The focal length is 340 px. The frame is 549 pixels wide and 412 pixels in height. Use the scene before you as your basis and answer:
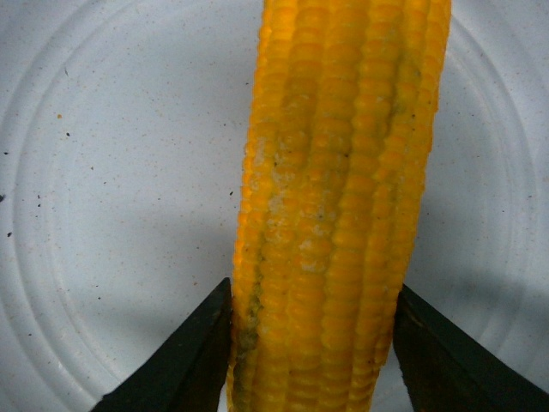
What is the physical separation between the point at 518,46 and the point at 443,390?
0.348ft

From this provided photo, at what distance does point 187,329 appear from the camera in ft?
0.25

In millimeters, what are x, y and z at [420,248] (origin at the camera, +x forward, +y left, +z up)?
(119, -51, -13)

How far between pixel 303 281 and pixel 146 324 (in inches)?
2.82

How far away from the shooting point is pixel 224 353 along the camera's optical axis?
0.09 m

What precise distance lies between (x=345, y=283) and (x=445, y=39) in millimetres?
60

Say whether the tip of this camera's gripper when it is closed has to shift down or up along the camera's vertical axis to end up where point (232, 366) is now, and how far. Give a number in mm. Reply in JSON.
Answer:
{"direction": "down", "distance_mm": 18}

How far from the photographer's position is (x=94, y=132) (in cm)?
11.5

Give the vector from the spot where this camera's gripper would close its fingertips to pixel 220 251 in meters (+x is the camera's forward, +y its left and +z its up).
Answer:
(0.018, 0.027, 0.008)

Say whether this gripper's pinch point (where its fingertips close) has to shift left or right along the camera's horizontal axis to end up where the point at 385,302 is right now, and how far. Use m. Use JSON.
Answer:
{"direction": "right", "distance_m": 0.018}

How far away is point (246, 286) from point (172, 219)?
0.05 m

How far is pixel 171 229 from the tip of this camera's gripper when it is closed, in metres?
0.05

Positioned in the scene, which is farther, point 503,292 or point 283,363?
point 503,292

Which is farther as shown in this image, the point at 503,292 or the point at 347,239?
the point at 503,292

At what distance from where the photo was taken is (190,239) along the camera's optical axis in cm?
11.8

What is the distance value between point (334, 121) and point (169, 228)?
2.83 inches

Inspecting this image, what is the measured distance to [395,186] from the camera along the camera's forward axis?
0.244ft

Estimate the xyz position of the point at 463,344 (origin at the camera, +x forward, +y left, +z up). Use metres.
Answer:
(0.071, -0.040, -0.028)

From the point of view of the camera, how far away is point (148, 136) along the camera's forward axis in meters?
0.12

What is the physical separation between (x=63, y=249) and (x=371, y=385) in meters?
0.11

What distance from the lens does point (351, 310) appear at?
3.05 inches

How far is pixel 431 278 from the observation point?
0.12m

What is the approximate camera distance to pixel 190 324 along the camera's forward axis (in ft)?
0.25

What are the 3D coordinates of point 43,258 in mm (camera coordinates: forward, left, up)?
(116, 79, -17)
